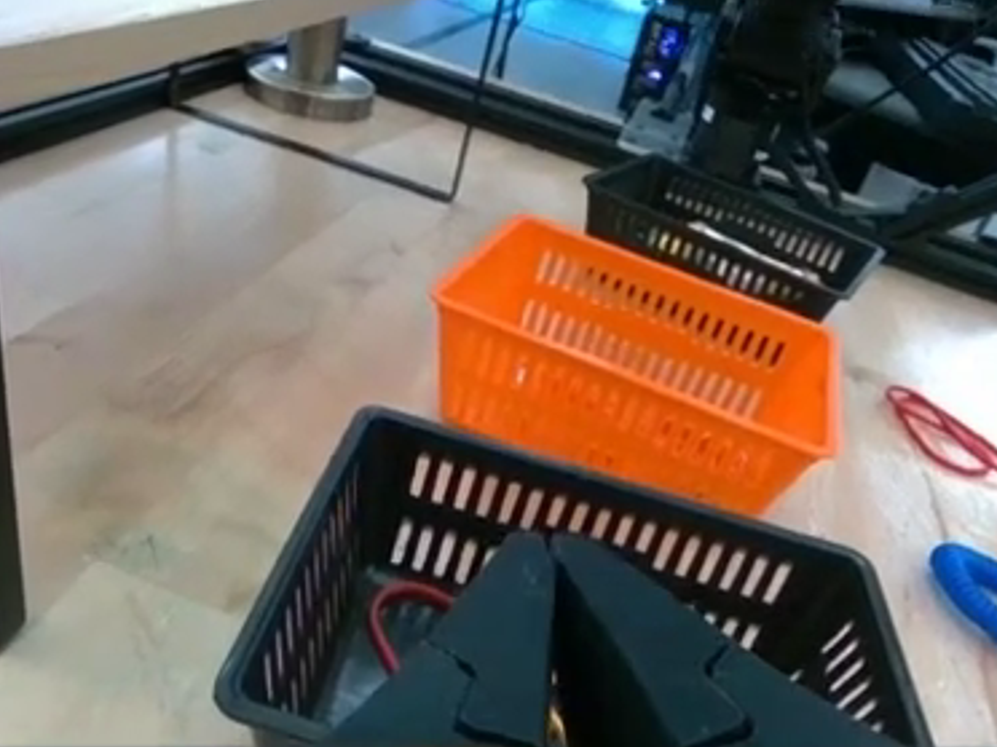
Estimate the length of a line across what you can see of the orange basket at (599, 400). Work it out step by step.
Physical span: about 15.0 cm
Edge pixels: (434, 301), (836, 435)
Apparent span = sqrt((836 - 434)^2 + (435 - 301)^2) = 424 px
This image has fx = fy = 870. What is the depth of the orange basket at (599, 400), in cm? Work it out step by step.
Distance from the camera = focal length * physical span / apparent span = 870 * 15.0 / 424 = 30.8 cm
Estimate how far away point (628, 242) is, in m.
0.481
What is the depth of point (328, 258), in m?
0.454
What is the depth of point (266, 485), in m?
0.301
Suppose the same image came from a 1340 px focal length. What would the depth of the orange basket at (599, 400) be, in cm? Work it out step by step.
Distance from the camera = focal length * physical span / apparent span = 1340 * 15.0 / 424 = 47.4 cm
